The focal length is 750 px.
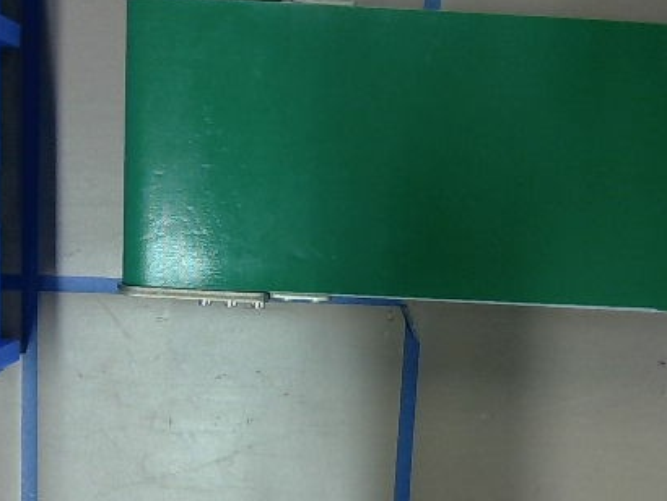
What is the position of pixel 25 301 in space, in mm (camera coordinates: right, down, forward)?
(-191, 32, 471)

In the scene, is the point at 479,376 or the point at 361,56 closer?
the point at 361,56

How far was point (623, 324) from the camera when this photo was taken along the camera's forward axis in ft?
1.540

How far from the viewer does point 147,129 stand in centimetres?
39.6

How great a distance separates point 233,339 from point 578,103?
0.801 ft

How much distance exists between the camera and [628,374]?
472mm

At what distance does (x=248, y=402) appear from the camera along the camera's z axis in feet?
1.557

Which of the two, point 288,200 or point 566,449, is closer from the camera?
point 288,200

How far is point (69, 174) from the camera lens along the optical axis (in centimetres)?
46.4

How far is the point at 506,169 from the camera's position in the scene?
396 millimetres

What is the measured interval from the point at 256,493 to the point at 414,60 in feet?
0.928

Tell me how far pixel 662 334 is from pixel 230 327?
0.893 ft

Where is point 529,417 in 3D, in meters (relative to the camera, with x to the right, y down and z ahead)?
(0.125, 0.106, 0.474)

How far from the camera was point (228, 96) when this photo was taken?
0.394 m

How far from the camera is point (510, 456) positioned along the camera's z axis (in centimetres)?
47.6

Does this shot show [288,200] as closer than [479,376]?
Yes

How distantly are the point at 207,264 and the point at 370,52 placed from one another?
0.139 m

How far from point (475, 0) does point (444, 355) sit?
0.216 metres

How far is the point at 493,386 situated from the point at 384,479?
9.2 centimetres

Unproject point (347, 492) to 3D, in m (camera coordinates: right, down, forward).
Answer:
(0.009, 0.155, 0.478)

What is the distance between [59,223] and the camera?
18.38 inches
